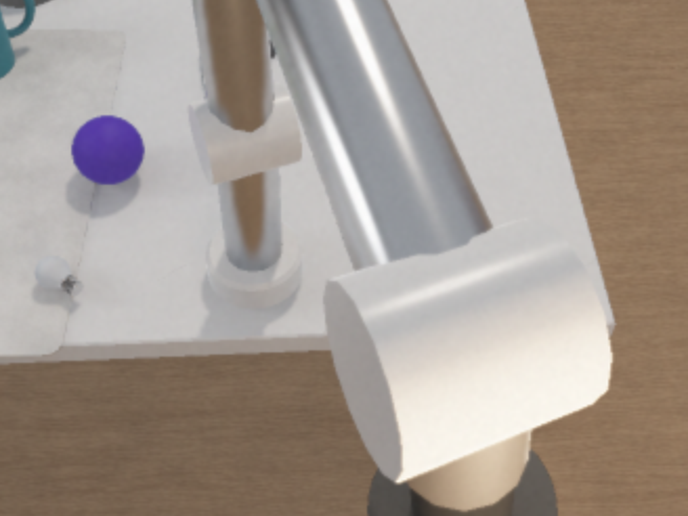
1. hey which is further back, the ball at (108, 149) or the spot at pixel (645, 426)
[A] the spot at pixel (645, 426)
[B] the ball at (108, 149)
A
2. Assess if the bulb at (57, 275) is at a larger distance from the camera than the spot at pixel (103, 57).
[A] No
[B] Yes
A
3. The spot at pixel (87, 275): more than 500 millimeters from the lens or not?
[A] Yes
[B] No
A
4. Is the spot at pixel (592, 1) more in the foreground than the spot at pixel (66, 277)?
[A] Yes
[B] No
B
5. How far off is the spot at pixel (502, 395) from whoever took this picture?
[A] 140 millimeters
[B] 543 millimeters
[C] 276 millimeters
C
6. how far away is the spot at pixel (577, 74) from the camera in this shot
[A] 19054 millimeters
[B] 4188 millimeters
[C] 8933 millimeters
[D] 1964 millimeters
D
